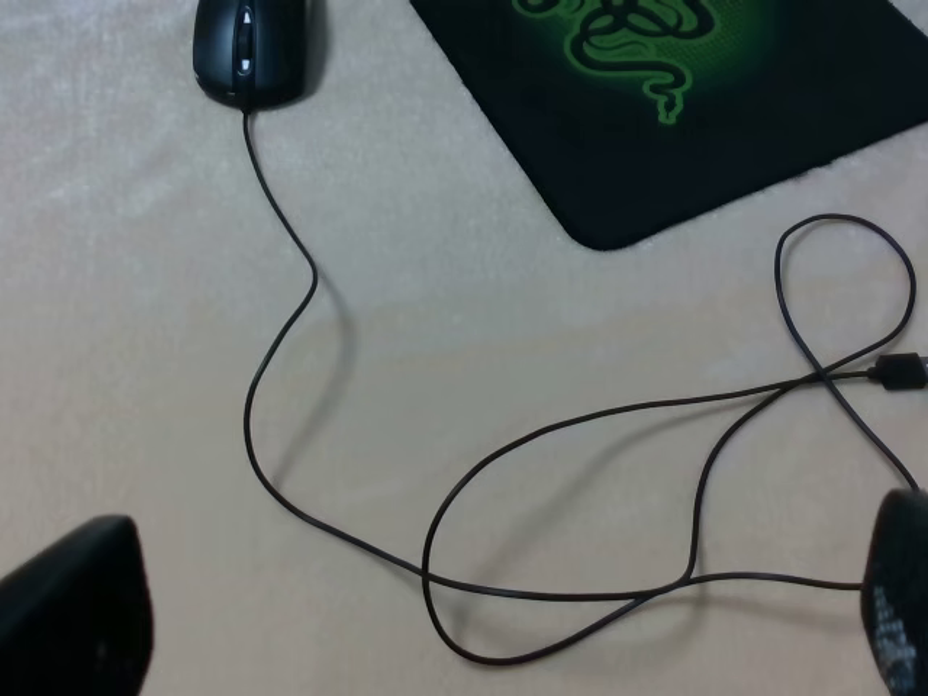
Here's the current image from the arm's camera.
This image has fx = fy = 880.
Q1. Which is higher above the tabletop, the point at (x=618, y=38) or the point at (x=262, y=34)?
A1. The point at (x=262, y=34).

